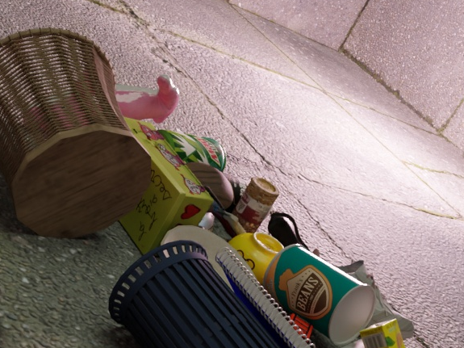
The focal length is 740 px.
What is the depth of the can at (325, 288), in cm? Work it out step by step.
Edge pixels: (272, 258), (367, 326)
Physical span ≈ 17.7 cm
Span in pixels = √((367 − 272)² + (326 − 258)²) = 117 px
Distance = focal length × physical span ÷ span in pixels = 740 × 17.7 ÷ 117 = 111.9 cm
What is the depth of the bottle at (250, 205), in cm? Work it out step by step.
Edge pixels: (270, 182), (240, 224)
Physical span ≈ 9.1 cm
Span in pixels = √((270 − 240)² + (224 − 182)²) = 52 px
Distance = focal length × physical span ÷ span in pixels = 740 × 9.1 ÷ 52 = 129.5 cm
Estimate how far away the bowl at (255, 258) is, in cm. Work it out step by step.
Edge pixels: (229, 240), (262, 282)
Physical span ≈ 8.7 cm
Span in pixels = √((262 − 229)² + (282 − 240)²) = 53 px
Distance = focal length × physical span ÷ span in pixels = 740 × 8.7 ÷ 53 = 121.5 cm
